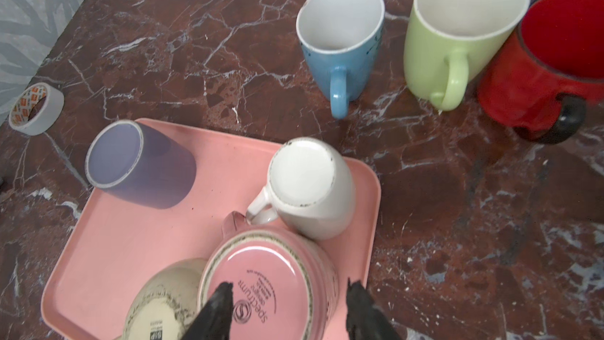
[request] If the green mug at <462, 18> stays put and the pink mug at <271, 270> is nudged so they touch, which way is the pink mug at <271, 270> nudged, left or right, as the camera sees it?
[reply] right
[request] After a 180-degree roll of the camera about its lens axis, is the white mug at <305, 180> pictured to the left or right of the green mug at <462, 18>?
[reply] right
[request] Scanning upward from the bottom edge of the image, which of the pink mug at <271, 270> or the green mug at <462, 18> do you hit last?
[reply] the green mug
[request] Flicking between left and right images of a stereo camera here, which would appear to jump more: the pink mug at <271, 270> or the green mug at <462, 18>?
[reply] the pink mug
